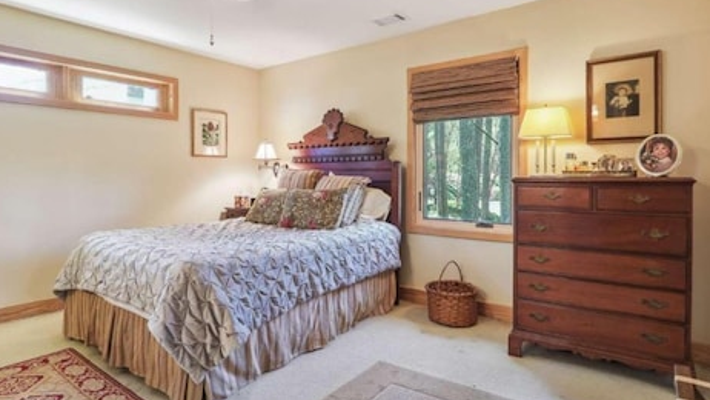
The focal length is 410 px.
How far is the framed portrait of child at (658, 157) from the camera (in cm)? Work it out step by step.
Edges: (635, 155), (681, 155)
True size ≈ 28.2 cm
Size in the image = 681 - 635 = 46 px
Distance = focal length × true size / size in the image = 410 × 28.2 / 46 = 251.3 cm
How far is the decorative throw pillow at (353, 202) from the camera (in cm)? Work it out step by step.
Edges: (358, 184), (349, 225)
True size ≈ 37.6 cm
Size in the image = √((358 - 349)² + (225 - 184)²) = 42 px
Distance = focal length × true size / size in the image = 410 × 37.6 / 42 = 367.0 cm
